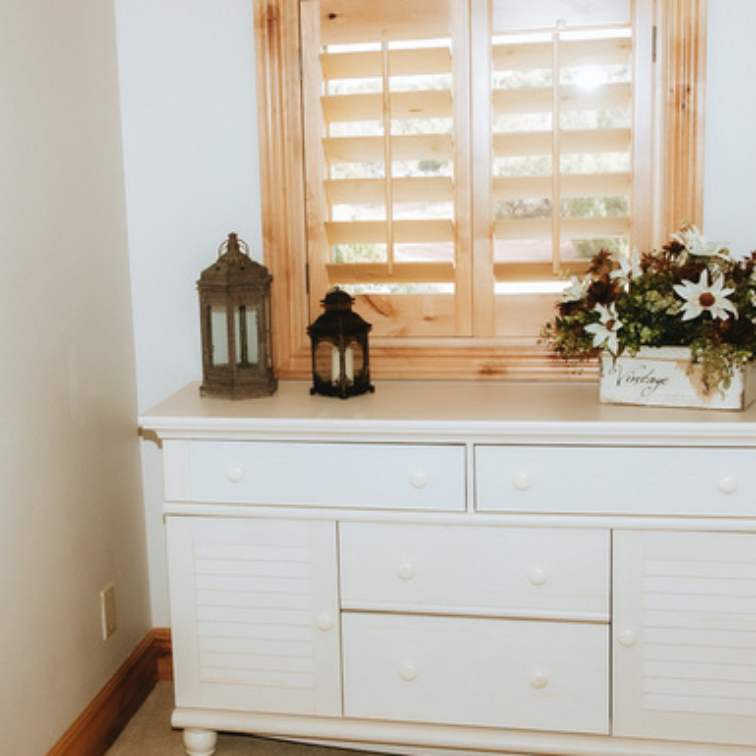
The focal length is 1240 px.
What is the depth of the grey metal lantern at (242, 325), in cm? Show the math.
Edges: (233, 232), (238, 398)
Actual size ~ 37.5 cm
Size in the image = sqrt((238 - 233)**2 + (398 - 232)**2) = 166 px
Depth = focal length * actual size / size in the image = 1240 * 37.5 / 166 = 280.1 cm
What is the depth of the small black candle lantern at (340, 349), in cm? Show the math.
Edges: (337, 287), (342, 398)
Actual size ~ 24.8 cm
Size in the image = sqrt((342 - 337)**2 + (398 - 287)**2) = 111 px
Depth = focal length * actual size / size in the image = 1240 * 24.8 / 111 = 277.0 cm
